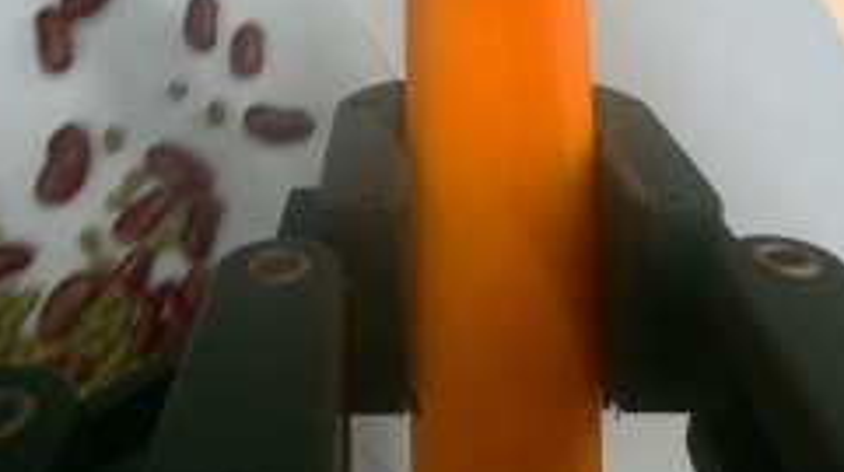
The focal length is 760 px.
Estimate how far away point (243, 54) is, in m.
0.185
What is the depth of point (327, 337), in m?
0.062
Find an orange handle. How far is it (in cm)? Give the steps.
Pixel: (506, 431)
Edge pixels: (415, 158), (590, 155)
Size in pixels = sqrt((590 - 415)^2 + (158 - 155)^2) = 175 px
Real size ≈ 2.0 cm
Depth = focal length * real size / size in pixels = 760 * 2.0 / 175 = 8.7 cm
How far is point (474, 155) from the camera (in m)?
0.083
